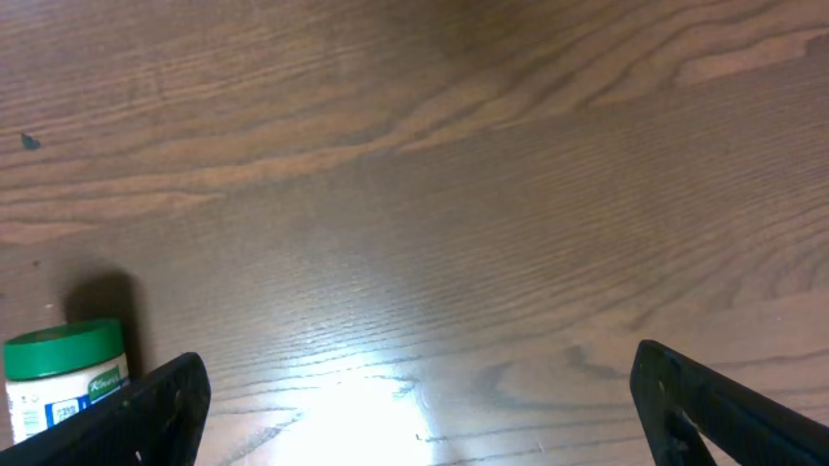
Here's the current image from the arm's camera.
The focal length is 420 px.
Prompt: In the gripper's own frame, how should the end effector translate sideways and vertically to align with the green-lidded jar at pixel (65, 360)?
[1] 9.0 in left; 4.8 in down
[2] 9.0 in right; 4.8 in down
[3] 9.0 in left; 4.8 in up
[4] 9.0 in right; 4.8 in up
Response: 1

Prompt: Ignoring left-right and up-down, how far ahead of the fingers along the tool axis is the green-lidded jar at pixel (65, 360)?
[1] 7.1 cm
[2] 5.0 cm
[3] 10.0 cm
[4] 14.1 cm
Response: 4

